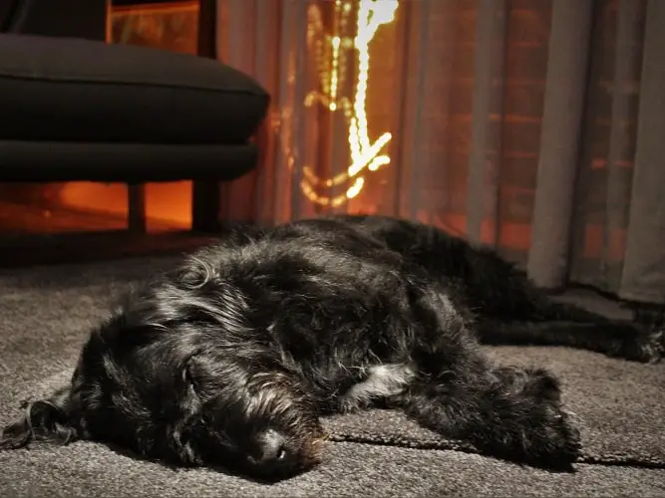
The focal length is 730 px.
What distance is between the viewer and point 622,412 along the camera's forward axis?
1153mm

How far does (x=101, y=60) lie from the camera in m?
2.01

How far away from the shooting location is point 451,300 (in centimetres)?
150

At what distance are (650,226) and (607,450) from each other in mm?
923

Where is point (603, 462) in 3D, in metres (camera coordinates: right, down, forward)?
(0.36, 0.29, 0.98)

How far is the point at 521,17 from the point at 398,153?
547 mm

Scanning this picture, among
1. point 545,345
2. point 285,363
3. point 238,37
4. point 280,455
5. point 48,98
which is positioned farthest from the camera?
point 238,37

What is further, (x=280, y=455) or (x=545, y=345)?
(x=545, y=345)

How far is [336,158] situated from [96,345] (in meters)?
1.52

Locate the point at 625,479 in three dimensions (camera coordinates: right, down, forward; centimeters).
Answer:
(37, 29, 93)

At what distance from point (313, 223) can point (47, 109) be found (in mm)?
854

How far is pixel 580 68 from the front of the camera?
72.4 inches

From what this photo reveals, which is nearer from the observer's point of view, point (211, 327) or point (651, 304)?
point (211, 327)

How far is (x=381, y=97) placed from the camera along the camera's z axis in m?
2.35

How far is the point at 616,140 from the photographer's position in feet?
6.11

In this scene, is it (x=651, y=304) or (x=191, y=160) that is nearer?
(x=651, y=304)

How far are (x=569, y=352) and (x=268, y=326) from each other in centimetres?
73

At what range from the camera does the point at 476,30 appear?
6.67ft

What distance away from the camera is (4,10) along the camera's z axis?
264 cm

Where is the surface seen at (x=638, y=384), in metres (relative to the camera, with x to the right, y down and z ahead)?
(0.55, 0.24, 1.31)

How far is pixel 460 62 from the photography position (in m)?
2.13

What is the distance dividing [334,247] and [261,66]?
1429 mm

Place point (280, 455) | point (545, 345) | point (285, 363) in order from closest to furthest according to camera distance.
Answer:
point (280, 455)
point (285, 363)
point (545, 345)
